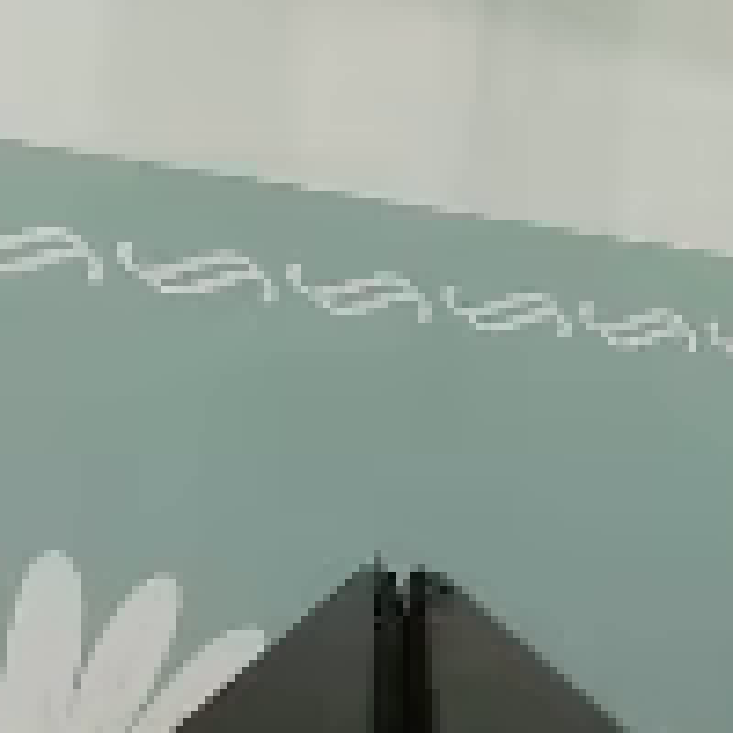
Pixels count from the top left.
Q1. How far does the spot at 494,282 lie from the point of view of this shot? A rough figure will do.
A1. About 14 in

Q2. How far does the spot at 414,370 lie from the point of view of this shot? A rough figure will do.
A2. About 14 in

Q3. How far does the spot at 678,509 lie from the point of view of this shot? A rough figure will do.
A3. About 15 in

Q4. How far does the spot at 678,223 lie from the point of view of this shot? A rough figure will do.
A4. About 15 in

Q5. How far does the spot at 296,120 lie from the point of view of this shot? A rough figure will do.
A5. About 13 in

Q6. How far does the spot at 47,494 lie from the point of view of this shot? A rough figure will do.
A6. About 12 in

